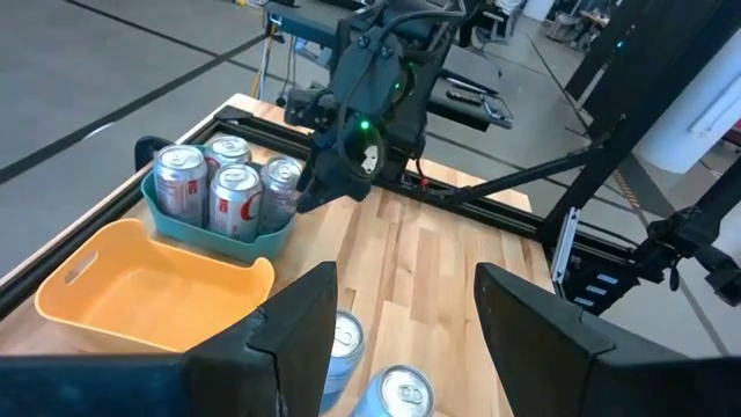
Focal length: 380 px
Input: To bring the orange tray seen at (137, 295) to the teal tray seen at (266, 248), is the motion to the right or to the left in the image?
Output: Right.
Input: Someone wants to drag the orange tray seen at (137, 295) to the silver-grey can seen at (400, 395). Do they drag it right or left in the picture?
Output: Right.
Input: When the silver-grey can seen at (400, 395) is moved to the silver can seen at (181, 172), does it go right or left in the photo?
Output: Left.
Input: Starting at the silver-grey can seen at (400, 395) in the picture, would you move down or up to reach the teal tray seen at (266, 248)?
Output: Up.
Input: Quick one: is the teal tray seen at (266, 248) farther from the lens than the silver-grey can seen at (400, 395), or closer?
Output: Farther.
